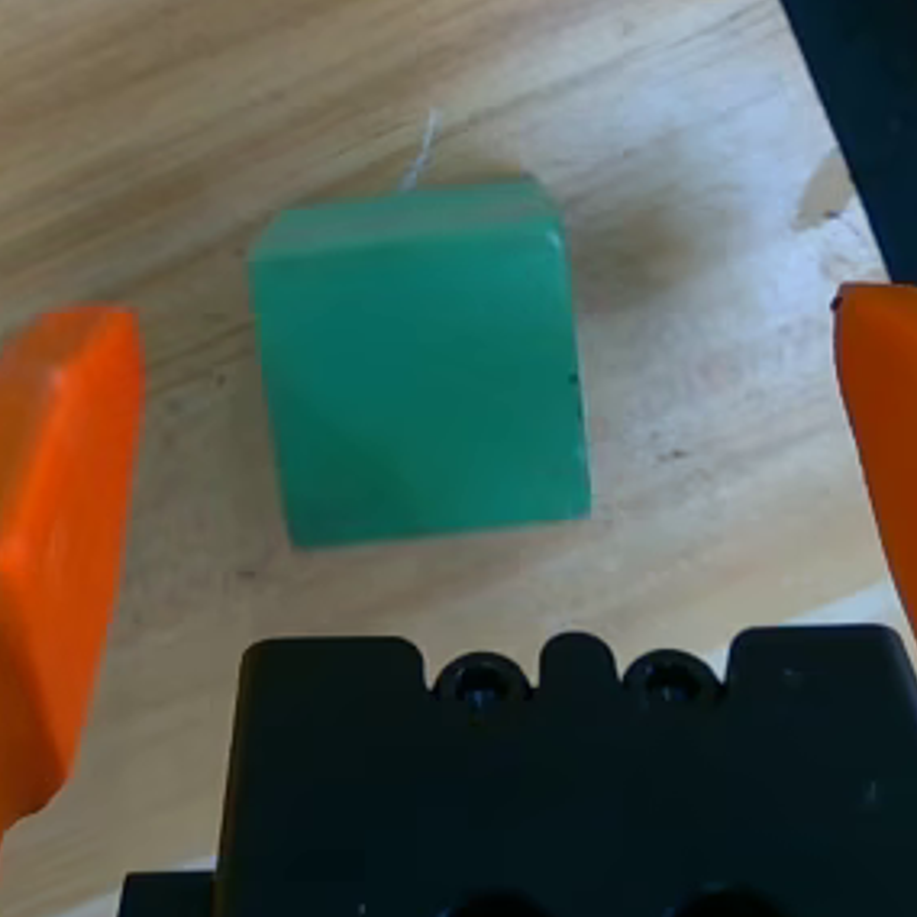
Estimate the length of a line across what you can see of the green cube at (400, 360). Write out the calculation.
True size ≈ 3.9 cm
Edges: (264, 375), (575, 341)
Apparent size = √((575 - 264)² + (375 - 341)²) = 313 px
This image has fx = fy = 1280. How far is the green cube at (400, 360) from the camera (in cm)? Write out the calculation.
Depth = focal length × true size / apparent size = 1280 × 3.9 / 313 = 15.9 cm
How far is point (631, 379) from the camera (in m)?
0.203
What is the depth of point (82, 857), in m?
0.221
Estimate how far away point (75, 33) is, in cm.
19.5
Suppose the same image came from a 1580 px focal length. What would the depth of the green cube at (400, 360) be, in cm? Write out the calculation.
Depth = focal length × true size / apparent size = 1580 × 3.9 / 313 = 19.7 cm
